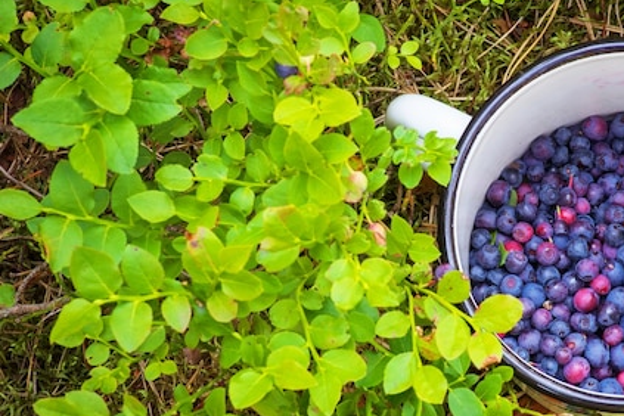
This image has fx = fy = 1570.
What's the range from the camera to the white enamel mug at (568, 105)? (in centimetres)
Approximately 51.1 centimetres.
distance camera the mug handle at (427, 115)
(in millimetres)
Approximately 495 millimetres.
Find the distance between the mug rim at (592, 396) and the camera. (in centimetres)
Approximately 46.7 centimetres.
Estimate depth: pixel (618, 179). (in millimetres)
Approximately 523 millimetres.
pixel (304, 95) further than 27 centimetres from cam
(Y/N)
Y.
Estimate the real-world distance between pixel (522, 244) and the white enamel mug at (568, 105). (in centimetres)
Approximately 4.8 centimetres.
